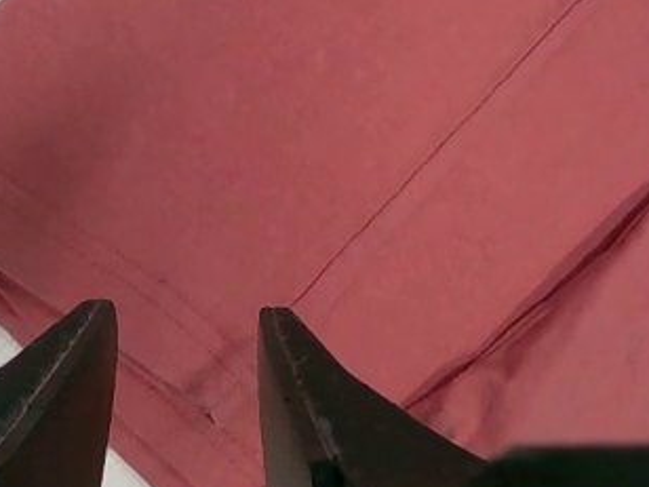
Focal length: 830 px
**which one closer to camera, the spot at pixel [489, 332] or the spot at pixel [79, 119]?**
spot at pixel [79, 119]

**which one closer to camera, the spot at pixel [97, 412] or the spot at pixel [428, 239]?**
spot at pixel [97, 412]

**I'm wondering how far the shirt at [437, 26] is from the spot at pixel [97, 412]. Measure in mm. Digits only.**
175

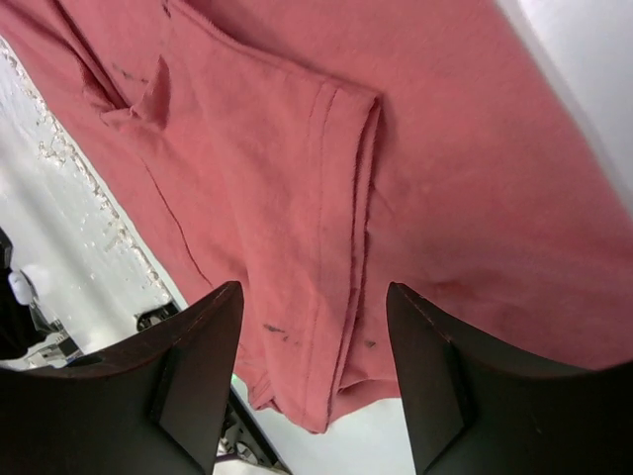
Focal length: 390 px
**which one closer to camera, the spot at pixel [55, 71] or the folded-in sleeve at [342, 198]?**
folded-in sleeve at [342, 198]

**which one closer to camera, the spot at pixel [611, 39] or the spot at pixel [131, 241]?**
spot at pixel [611, 39]

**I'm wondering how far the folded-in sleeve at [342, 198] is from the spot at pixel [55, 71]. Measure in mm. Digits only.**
231

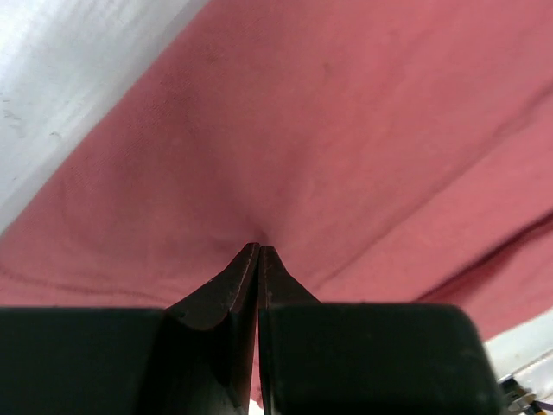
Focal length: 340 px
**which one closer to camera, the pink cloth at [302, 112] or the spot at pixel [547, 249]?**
pink cloth at [302, 112]

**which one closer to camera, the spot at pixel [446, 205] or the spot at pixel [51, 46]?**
spot at pixel [51, 46]

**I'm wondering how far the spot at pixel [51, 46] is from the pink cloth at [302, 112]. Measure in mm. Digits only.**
85

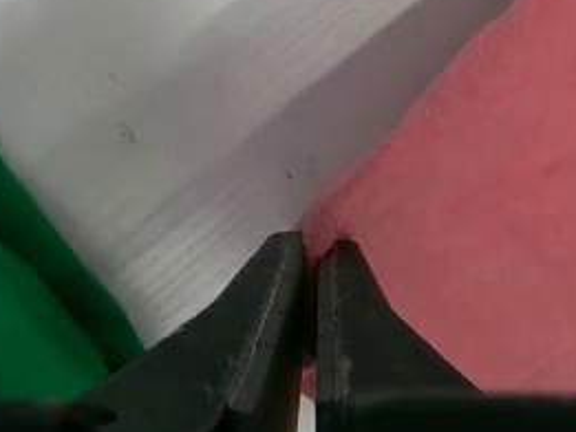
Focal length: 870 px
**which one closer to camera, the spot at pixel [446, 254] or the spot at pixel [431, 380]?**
spot at pixel [431, 380]

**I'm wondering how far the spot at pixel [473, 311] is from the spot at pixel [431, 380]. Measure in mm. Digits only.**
118

